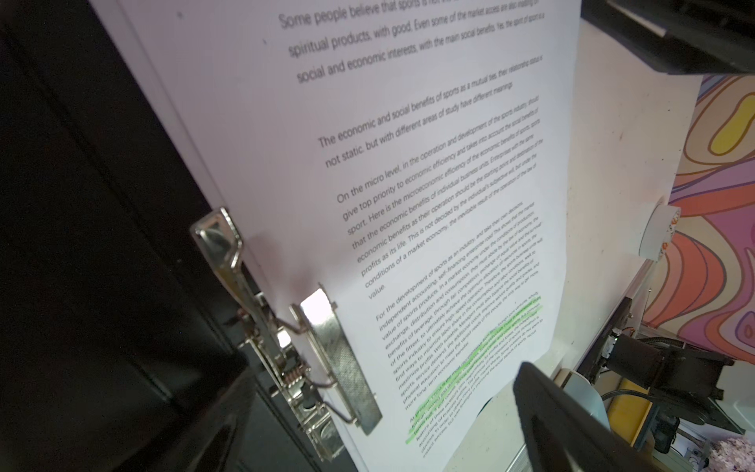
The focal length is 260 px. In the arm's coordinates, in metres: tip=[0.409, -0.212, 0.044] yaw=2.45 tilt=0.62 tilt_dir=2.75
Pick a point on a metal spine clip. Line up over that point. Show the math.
Metal spine clip: at (339, 358)
Going straight down, the gripper lands at: (366, 371)
Offset right in the image ~ -0.010 m
Offset up in the image ~ 0.011 m
Image right, in the arm's axes = (cos(yaw), sin(yaw)) = (cos(2.45), sin(2.45)) = (-0.770, 0.638)
Image up, in the arm's axes = (-sin(yaw), cos(yaw)) = (-0.638, -0.770)
Move = offset right * image right + offset up * image up = -0.010 * (-0.770, 0.638) + 0.011 * (-0.638, -0.770) = (0.001, -0.015) m
New position = tip + move = (0.409, -0.212) + (0.001, -0.015) = (0.410, -0.227) m
Length of the move = sqrt(0.001**2 + (-0.015)**2) = 0.015 m
Lined up to begin with (within 0.02 m)? 0.015 < 0.02, so yes
